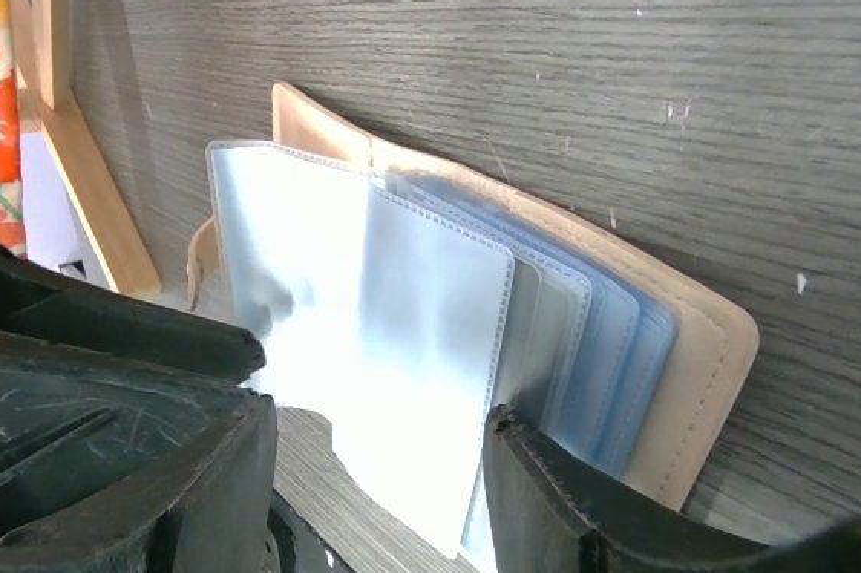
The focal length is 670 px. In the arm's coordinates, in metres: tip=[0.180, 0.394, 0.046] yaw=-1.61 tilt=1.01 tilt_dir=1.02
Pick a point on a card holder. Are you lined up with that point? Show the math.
Card holder: at (368, 282)
Going straight down, the gripper lands at: (443, 390)
Error right in the image ≈ -0.026 m
Error up in the image ≈ 0.020 m
Image right, in the arm's axes = (cos(yaw), sin(yaw)) = (cos(-1.61), sin(-1.61)) = (-0.039, -0.999)
Image up, in the arm's axes = (-sin(yaw), cos(yaw)) = (0.999, -0.039)
Move = error right · image right + error up · image up = -0.026 · (-0.039, -0.999) + 0.020 · (0.999, -0.039) = (0.021, 0.025) m
New position = tip + move = (0.180, 0.394) + (0.021, 0.025) = (0.201, 0.419) m
Length of the move = √(0.021² + 0.025²) = 0.033 m
Lined up (within 0.02 m)? 0.033 ≥ 0.02, so no
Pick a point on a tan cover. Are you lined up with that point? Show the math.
Tan cover: at (711, 357)
Going straight down, the gripper lands at: (443, 390)
Error right in the image ≈ 0.056 m
Error up in the image ≈ 0.029 m
Image right, in the arm's axes = (cos(yaw), sin(yaw)) = (cos(-1.61), sin(-1.61)) = (-0.039, -0.999)
Image up, in the arm's axes = (-sin(yaw), cos(yaw)) = (0.999, -0.039)
Move = error right · image right + error up · image up = 0.056 · (-0.039, -0.999) + 0.029 · (0.999, -0.039) = (0.027, -0.057) m
New position = tip + move = (0.180, 0.394) + (0.027, -0.057) = (0.207, 0.337) m
Length of the move = √(0.027² + (-0.057)²) = 0.063 m
Lined up (within 0.02 m)? 0.063 ≥ 0.02, so no
